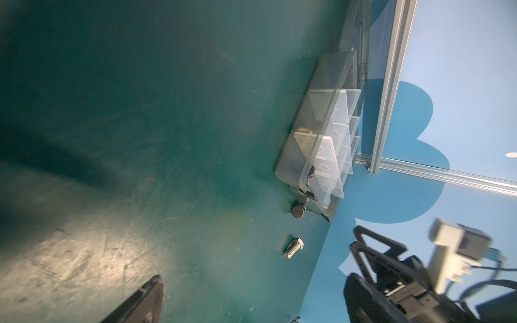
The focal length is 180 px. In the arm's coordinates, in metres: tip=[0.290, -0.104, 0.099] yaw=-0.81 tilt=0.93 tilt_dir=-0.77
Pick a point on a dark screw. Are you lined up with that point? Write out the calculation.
Dark screw: pixel (298, 210)
Spot straight below the gripper: (170, 208)
Error right in the image ≈ 0.217 m
Error up in the image ≈ -0.125 m
Image right, in the arm's axes = (cos(yaw), sin(yaw)) = (cos(-0.81), sin(-0.81)) = (0.689, -0.724)
Image up, in the arm's axes = (-sin(yaw), cos(yaw)) = (0.724, 0.689)
Move = error right × image right + error up × image up = 0.217 × (0.689, -0.724) + (-0.125) × (0.724, 0.689) = (0.059, -0.243) m
Target = tip + move = (0.290, -0.104) + (0.059, -0.243) = (0.349, -0.347) m
Distance to move = √(0.059² + (-0.243)²) = 0.250 m
Lined up (within 0.02 m)? 0.250 ≥ 0.02, so no
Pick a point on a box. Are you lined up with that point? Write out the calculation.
Box: pixel (291, 156)
Spot straight below the gripper: (170, 208)
Error right in the image ≈ 0.157 m
Error up in the image ≈ -0.003 m
Image right, in the arm's axes = (cos(yaw), sin(yaw)) = (cos(-0.81), sin(-0.81)) = (0.689, -0.724)
Image up, in the arm's axes = (-sin(yaw), cos(yaw)) = (0.724, 0.689)
Move = error right × image right + error up × image up = 0.157 × (0.689, -0.724) + (-0.003) × (0.724, 0.689) = (0.106, -0.116) m
Target = tip + move = (0.290, -0.104) + (0.106, -0.116) = (0.396, -0.220) m
Distance to move = √(0.106² + (-0.116)²) = 0.157 m
Lined up (within 0.02 m)? 0.157 ≥ 0.02, so no
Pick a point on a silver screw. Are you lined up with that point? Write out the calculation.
Silver screw: pixel (293, 248)
Spot straight below the gripper: (170, 208)
Error right in the image ≈ 0.218 m
Error up in the image ≈ -0.217 m
Image right, in the arm's axes = (cos(yaw), sin(yaw)) = (cos(-0.81), sin(-0.81)) = (0.689, -0.724)
Image up, in the arm's axes = (-sin(yaw), cos(yaw)) = (0.724, 0.689)
Move = error right × image right + error up × image up = 0.218 × (0.689, -0.724) + (-0.217) × (0.724, 0.689) = (-0.007, -0.307) m
Target = tip + move = (0.290, -0.104) + (-0.007, -0.307) = (0.283, -0.411) m
Distance to move = √((-0.007)² + (-0.307)²) = 0.307 m
Lined up (within 0.02 m)? 0.307 ≥ 0.02, so no
